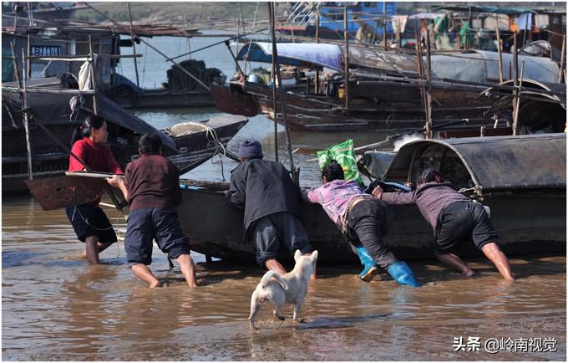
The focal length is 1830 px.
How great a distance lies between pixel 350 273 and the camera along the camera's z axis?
14.6m

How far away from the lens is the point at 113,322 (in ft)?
38.0

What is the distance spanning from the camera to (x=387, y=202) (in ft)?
47.6

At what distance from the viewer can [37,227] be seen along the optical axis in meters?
18.8

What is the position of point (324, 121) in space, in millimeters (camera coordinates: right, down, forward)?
(862, -1271, 39000)

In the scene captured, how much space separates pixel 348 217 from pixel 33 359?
4.24 m

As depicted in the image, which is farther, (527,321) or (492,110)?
(492,110)

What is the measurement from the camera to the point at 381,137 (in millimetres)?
38219

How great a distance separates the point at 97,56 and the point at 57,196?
4.26 metres

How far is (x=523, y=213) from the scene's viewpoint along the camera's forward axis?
1552 centimetres

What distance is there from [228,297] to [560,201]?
12.4 ft

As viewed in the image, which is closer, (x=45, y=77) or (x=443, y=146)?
(x=443, y=146)

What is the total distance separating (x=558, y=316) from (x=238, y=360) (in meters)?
2.83

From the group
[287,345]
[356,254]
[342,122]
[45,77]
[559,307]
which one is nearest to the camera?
[287,345]

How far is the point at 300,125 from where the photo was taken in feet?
128

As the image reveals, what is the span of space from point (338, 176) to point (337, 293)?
135 cm

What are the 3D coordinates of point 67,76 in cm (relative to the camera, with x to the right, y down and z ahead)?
(-255, -123, 2156)

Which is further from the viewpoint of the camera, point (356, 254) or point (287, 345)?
point (356, 254)

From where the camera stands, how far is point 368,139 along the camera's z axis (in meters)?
37.9

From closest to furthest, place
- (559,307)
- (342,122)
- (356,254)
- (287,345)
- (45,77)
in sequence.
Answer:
(287,345) < (559,307) < (356,254) < (45,77) < (342,122)

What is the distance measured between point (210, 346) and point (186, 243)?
3237 mm

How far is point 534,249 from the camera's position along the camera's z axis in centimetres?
1584

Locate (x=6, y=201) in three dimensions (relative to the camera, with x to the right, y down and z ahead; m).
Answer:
(-3.36, 0.25, 22.17)
